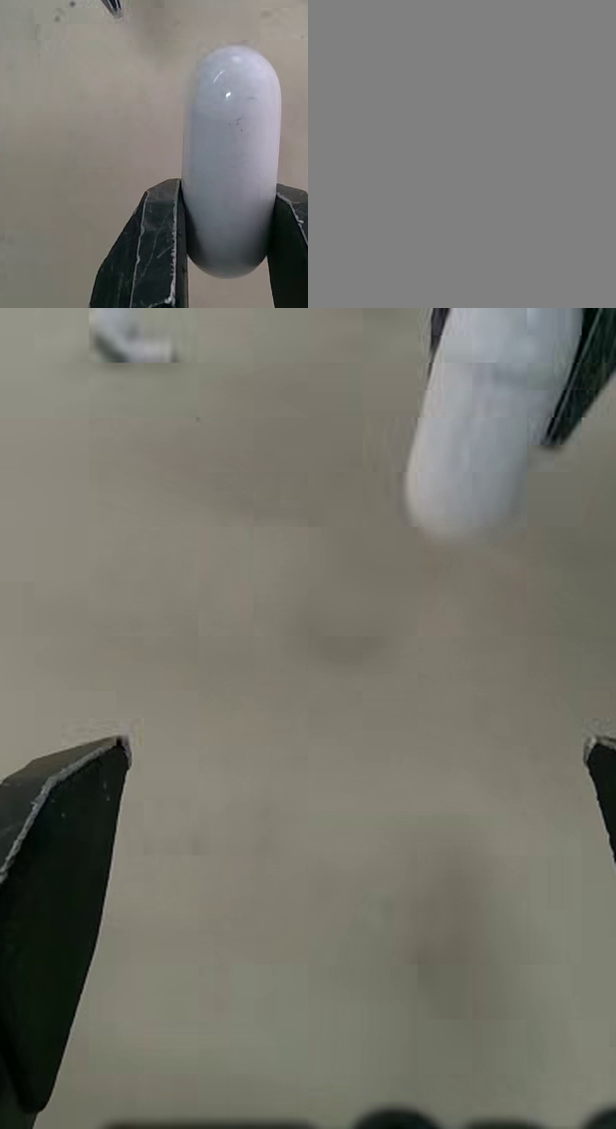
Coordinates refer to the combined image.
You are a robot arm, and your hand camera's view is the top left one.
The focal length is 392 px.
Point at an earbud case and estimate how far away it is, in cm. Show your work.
Position in the image: (231, 147)
Endpoints: (182, 157), (278, 164)
Size in the image = sqrt((278 - 182)^2 + (164 - 157)^2) = 96 px
Physical size ≈ 2.0 cm
Depth = focal length * physical size / size in the image = 392 * 2.0 / 96 = 8.2 cm
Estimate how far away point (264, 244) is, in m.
0.08
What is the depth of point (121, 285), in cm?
6.1
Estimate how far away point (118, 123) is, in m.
0.15
